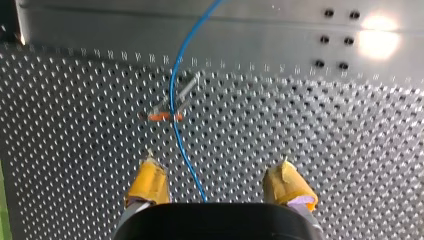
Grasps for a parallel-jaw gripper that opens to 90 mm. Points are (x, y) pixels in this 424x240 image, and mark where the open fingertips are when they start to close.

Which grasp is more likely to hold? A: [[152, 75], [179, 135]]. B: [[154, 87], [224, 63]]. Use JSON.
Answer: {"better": "A", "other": "misses"}

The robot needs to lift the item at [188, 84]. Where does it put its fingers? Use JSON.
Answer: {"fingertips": [[144, 103], [181, 85]]}

